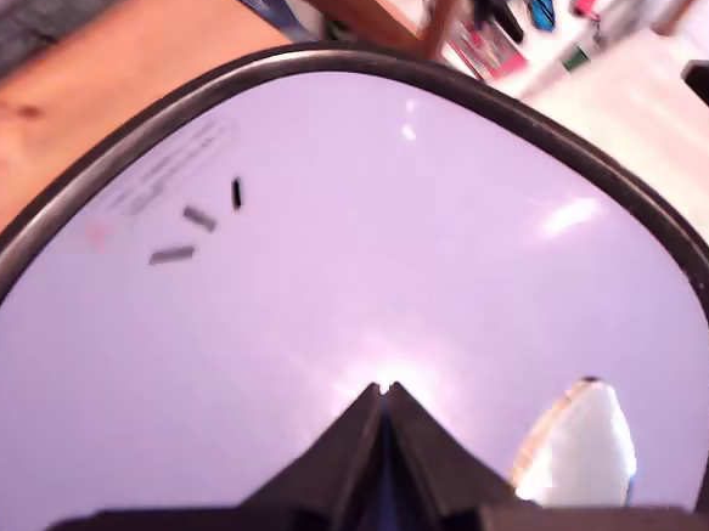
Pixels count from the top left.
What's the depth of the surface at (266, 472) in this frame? 14.8 cm
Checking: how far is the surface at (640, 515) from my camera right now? 5.5 cm
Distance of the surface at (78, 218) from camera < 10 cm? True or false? false
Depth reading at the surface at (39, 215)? 17.4 cm
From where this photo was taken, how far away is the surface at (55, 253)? 17.2 cm
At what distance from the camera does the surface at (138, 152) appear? 19.1 cm
